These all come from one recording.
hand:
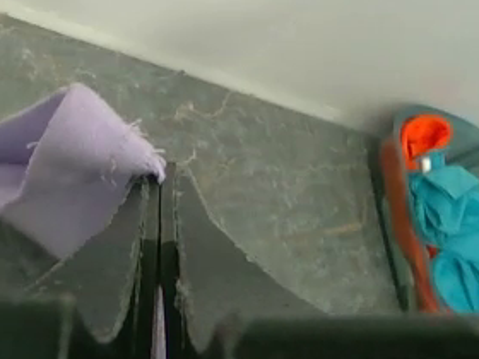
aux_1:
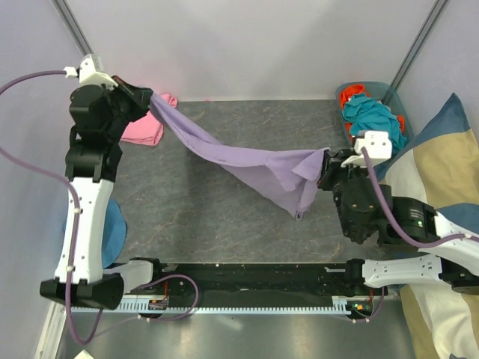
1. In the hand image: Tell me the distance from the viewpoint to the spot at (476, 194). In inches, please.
35.5
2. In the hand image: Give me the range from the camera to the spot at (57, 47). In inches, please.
27.2
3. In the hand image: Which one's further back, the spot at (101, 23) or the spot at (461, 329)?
spot at (101, 23)
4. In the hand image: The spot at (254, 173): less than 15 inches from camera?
No
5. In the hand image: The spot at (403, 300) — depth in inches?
34.4
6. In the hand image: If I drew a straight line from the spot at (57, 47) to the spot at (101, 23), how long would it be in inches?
2.3
